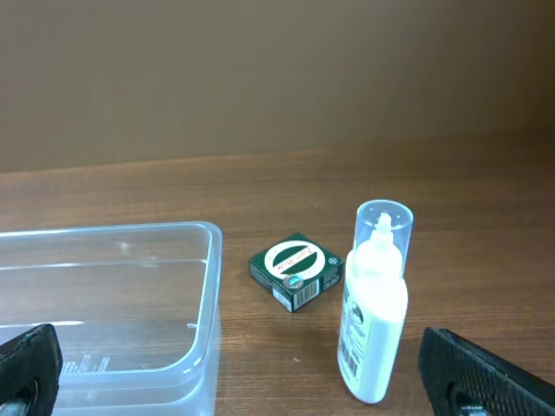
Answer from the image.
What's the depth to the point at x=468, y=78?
22.8 inches
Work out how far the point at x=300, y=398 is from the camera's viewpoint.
10.4 inches
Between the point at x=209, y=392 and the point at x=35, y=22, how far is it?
20.6 inches
